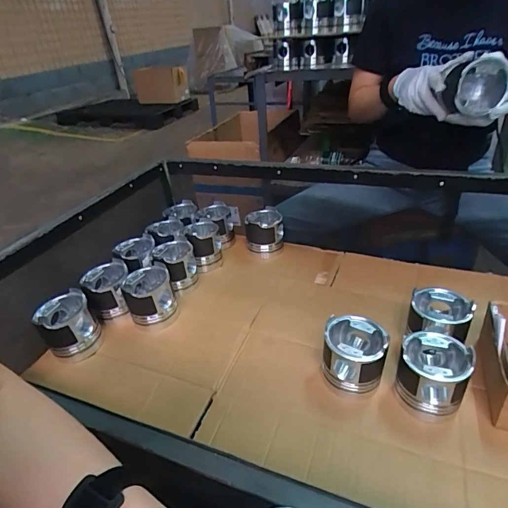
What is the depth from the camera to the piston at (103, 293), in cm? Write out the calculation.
Opposite edges: (104, 263), (104, 320)
Real span across the view ≈ 12.4 cm
Apparent span = 320 - 263 = 57 px
Focal length ≈ 380 px
Distance = focal length × real span / apparent span = 380 × 12.4 / 57 = 82.7 cm
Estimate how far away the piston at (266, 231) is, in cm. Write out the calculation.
Opposite edges: (265, 207), (265, 255)
Real span across the view ≈ 12.7 cm
Apparent span = 255 - 207 = 48 px
Distance = focal length × real span / apparent span = 380 × 12.7 / 48 = 100.5 cm
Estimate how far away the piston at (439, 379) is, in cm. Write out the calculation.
Opposite edges: (436, 332), (436, 416)
Real span across the view ≈ 13.2 cm
Apparent span = 416 - 332 = 84 px
Distance = focal length × real span / apparent span = 380 × 13.2 / 84 = 59.7 cm
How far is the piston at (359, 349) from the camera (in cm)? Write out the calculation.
Opposite edges: (356, 315), (356, 393)
Real span across the view ≈ 12.9 cm
Apparent span = 393 - 315 = 78 px
Distance = focal length × real span / apparent span = 380 × 12.9 / 78 = 62.8 cm
